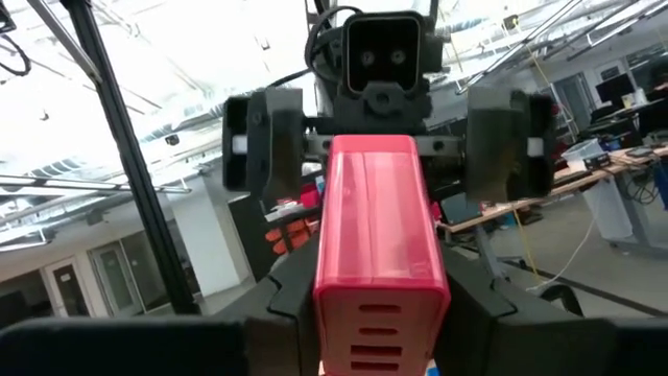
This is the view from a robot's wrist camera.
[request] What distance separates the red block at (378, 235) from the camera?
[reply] 7.6 cm from the camera.
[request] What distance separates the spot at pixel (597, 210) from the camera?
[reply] 289.1 cm from the camera.
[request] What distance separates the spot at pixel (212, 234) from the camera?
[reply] 503.3 cm from the camera.
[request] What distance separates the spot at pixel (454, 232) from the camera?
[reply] 243.0 cm from the camera.
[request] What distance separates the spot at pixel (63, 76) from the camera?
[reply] 297.8 cm from the camera.
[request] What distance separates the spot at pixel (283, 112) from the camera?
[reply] 17.2 cm from the camera.
